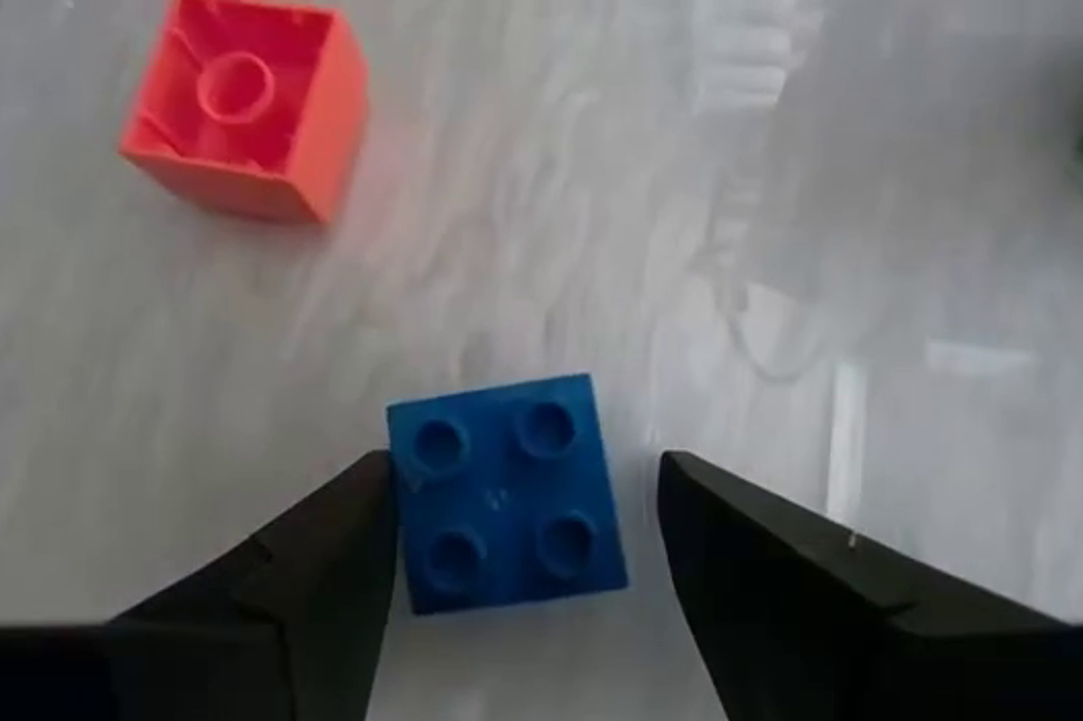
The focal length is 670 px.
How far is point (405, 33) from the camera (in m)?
0.138
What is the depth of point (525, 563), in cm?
9.6
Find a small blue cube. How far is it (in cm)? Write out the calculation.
Pixel: (506, 489)
Opposite edges: (487, 390), (520, 603)
Apparent size = sqrt((520 - 487)**2 + (603 - 390)**2) = 216 px
Physical size ~ 3.1 cm
Depth = focal length * physical size / apparent size = 670 * 3.1 / 216 = 9.6 cm
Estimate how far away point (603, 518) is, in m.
0.096
